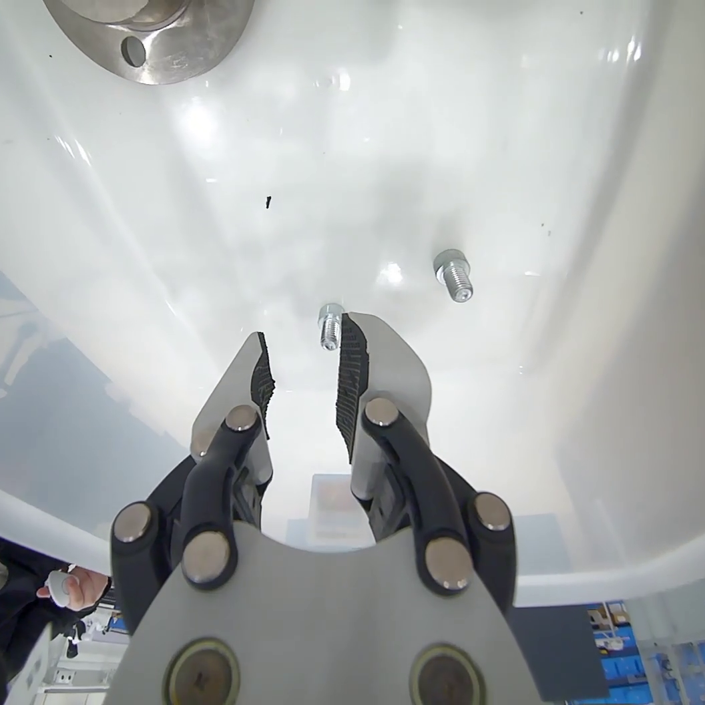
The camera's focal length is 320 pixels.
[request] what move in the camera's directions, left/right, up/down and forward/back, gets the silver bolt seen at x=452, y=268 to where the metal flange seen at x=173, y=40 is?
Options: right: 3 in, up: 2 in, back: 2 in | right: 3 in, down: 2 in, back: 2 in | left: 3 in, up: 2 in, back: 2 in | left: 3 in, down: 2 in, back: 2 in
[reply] left: 3 in, up: 2 in, back: 2 in
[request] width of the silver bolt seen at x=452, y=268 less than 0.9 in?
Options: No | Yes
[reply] Yes
